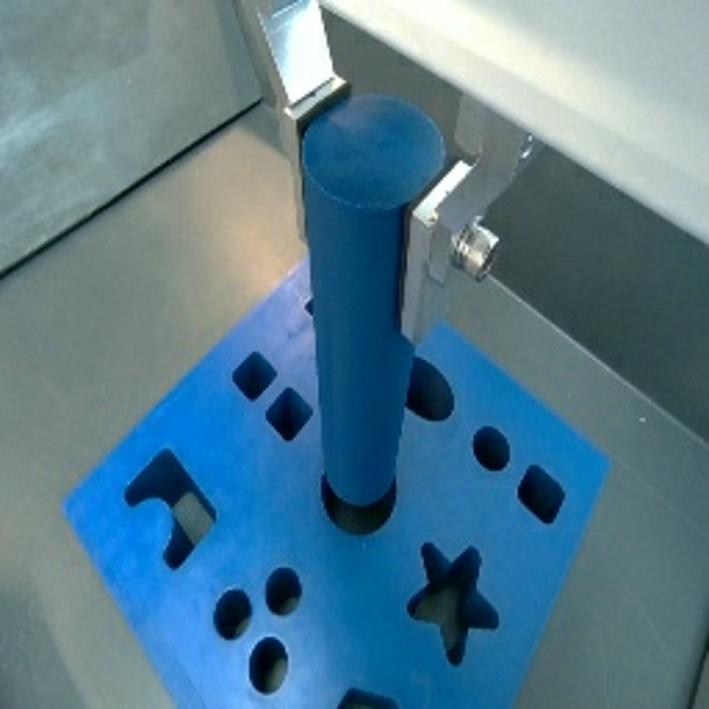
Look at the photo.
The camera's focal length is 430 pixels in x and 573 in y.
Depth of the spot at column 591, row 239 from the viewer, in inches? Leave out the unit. 13
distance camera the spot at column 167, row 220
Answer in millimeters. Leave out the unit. 415
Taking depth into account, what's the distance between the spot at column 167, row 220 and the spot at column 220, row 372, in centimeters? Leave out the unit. 19
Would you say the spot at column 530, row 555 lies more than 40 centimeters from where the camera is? no
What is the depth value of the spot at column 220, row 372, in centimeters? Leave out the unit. 28
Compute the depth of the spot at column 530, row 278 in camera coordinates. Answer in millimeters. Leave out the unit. 366
